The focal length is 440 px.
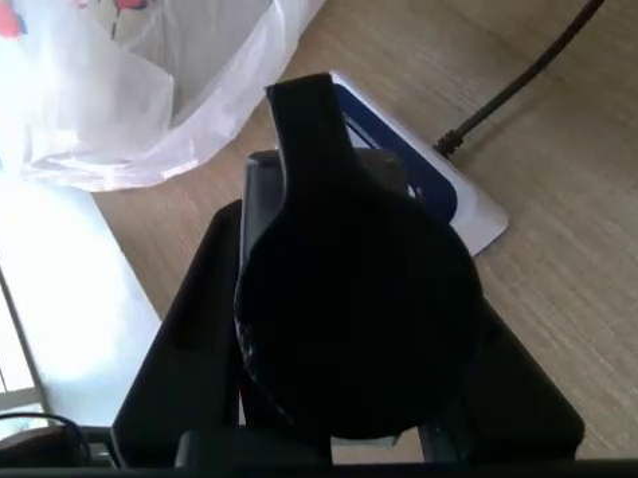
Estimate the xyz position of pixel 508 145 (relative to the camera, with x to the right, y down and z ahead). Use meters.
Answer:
(0.089, -0.044, 0.217)

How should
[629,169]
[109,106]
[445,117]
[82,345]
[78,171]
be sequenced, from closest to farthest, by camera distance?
[629,169] → [445,117] → [78,171] → [109,106] → [82,345]

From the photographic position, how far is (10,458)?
335 mm

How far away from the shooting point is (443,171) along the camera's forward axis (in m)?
0.164

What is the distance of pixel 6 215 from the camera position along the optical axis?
190.8cm

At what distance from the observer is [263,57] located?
23.9 cm

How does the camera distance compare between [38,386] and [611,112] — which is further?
[38,386]

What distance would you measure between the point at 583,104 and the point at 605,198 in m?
0.043

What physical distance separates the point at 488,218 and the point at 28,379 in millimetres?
2067

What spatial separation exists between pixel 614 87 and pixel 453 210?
4.03 inches

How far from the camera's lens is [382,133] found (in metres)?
0.179

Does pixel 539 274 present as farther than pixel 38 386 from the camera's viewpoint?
No

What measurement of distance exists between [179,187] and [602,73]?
0.862 ft

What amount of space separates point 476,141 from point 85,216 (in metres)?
1.734

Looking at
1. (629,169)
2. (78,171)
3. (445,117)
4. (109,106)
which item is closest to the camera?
(629,169)

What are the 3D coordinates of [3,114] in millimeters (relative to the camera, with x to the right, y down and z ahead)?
(-236, -93, 302)

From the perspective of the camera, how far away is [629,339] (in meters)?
0.189

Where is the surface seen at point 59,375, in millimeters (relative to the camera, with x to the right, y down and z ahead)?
(-1012, 533, 1598)

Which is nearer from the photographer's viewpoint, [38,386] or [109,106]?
[109,106]

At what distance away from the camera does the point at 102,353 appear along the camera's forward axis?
4.925 feet

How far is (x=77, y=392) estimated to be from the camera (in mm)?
1540

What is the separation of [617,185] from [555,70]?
0.059 metres

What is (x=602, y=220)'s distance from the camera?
0.197 m
